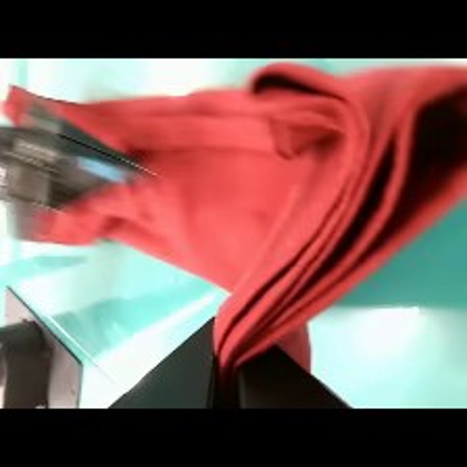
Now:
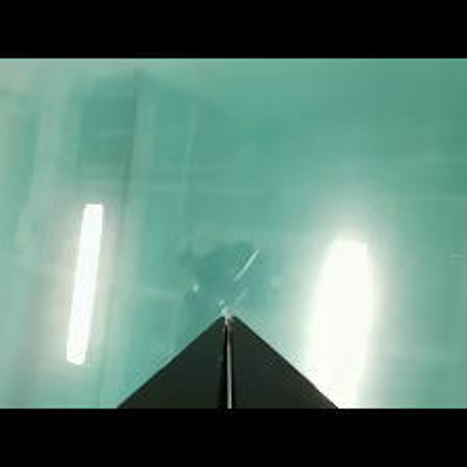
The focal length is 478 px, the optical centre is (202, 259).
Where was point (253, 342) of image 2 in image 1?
on the gripper
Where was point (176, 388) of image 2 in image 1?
on the gripper
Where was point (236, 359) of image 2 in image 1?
on the gripper
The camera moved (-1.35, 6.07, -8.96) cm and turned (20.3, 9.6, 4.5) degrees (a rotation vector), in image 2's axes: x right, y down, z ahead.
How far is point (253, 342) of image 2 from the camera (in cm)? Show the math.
In image 1: it moves with the camera, so can't triangulate
Depth: about 14.5 cm
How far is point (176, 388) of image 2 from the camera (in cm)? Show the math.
In image 1: it moves with the camera, so can't triangulate
Depth: about 11.2 cm
